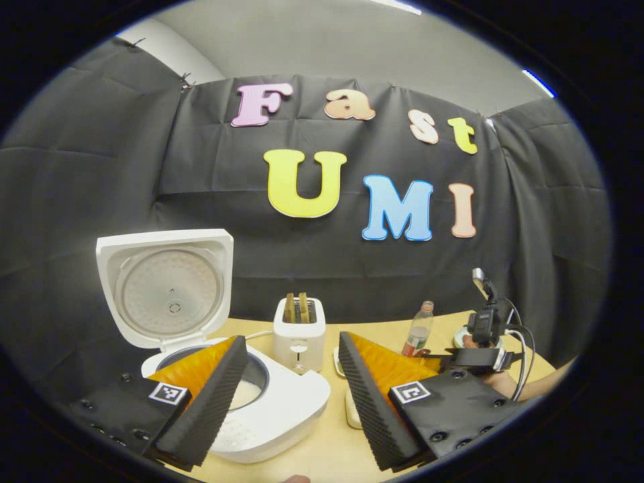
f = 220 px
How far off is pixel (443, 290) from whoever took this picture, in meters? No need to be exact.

About 1.00m

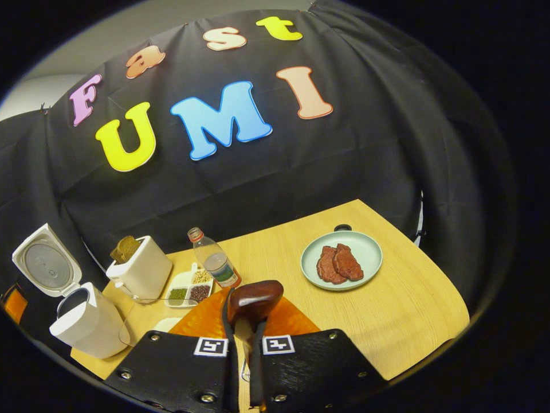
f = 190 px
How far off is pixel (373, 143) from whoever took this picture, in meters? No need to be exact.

About 0.69m

